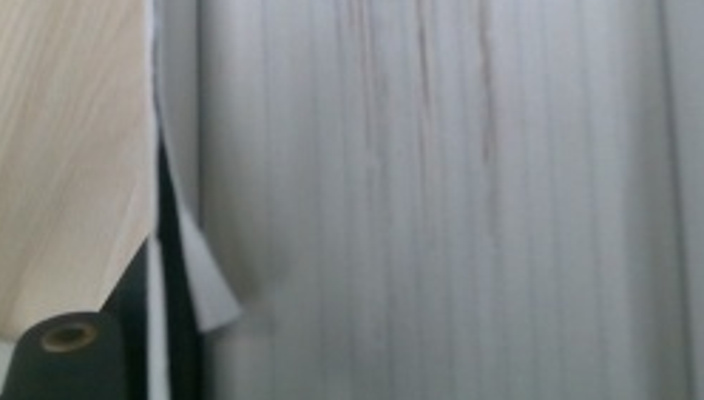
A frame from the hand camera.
### If I'm looking through this camera, how far away is the spot at pixel (58, 95)?
(A) 0.46 m (B) 0.82 m (C) 0.26 m (D) 1.46 m
(C) 0.26 m

### What's the z-distance of the spot at pixel (18, 143) from the camera?
(A) 0.42 m (B) 0.16 m (C) 0.26 m
(C) 0.26 m

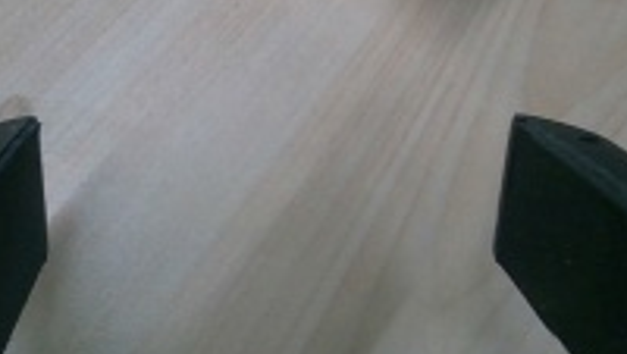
### If I'm looking through this camera, how far away is the spot at pixel (305, 192)?
(A) 0.18 m (B) 0.13 m
(B) 0.13 m

### What's the z-distance of the spot at pixel (415, 286) from the camera?
(A) 0.04 m (B) 0.07 m (C) 0.13 m
(C) 0.13 m

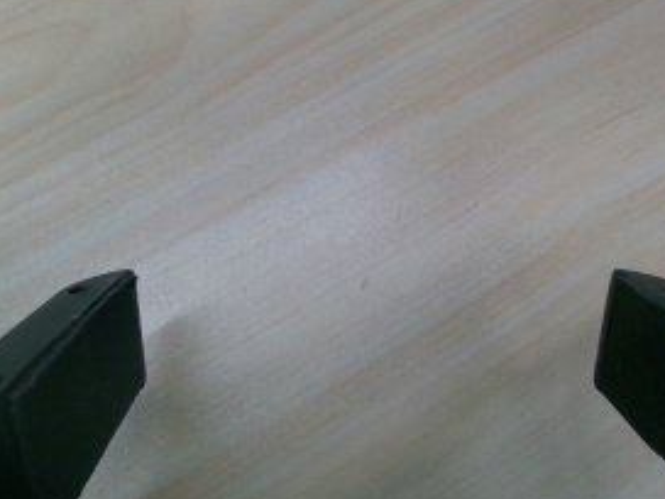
### If I'm looking through this camera, how far away is the spot at pixel (174, 192)?
(A) 0.01 m (B) 0.03 m (C) 0.06 m (D) 0.12 m
(D) 0.12 m

### What's the z-distance of the spot at pixel (382, 480) from the camera?
(A) 0.06 m (B) 0.21 m (C) 0.39 m (D) 0.11 m
(D) 0.11 m

